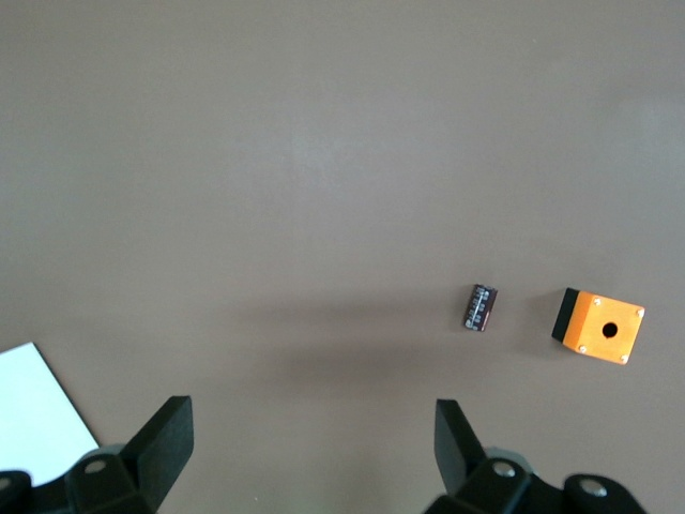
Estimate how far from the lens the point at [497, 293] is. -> 23.1 in.
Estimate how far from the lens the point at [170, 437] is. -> 5.2 in.
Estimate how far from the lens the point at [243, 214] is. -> 22.5 in.
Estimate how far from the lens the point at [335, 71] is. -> 21.7 in.
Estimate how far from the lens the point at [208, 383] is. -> 23.6 in.
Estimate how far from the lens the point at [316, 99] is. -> 21.8 in.
